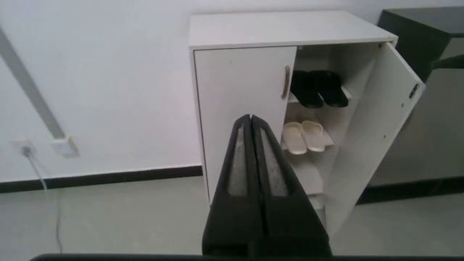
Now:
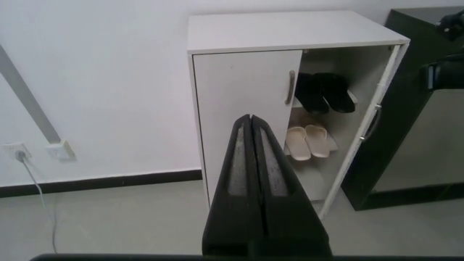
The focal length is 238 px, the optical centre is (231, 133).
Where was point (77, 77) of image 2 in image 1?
[82, 75]
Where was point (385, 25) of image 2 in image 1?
[377, 24]
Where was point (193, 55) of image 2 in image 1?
[195, 51]
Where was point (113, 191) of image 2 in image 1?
[115, 186]
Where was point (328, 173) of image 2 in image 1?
[324, 167]
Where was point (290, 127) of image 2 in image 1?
[286, 122]
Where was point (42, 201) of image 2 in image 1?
[46, 197]
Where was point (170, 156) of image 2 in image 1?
[171, 152]
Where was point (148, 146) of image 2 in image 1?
[149, 142]
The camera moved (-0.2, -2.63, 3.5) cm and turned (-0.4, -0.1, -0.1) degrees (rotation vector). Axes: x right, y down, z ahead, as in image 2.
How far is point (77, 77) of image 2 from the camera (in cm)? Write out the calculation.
Same point in image 1: (82, 75)
Lens distortion: small
Without the rotation = (82, 75) rotated by (0.4, 0.1, 0.1) degrees = (82, 73)
Shift in x = 82 - 77 = 5 px, too small to triangulate
Depth by eye ~ 87.5 cm
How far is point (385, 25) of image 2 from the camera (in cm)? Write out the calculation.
Same point in image 1: (377, 24)
Lens distortion: small
Without the rotation = (377, 24) rotated by (0.4, 0.1, 0.1) degrees = (378, 22)
Shift in x = 378 - 385 = -7 px, too small to triangulate
Depth by eye ~ 89.6 cm
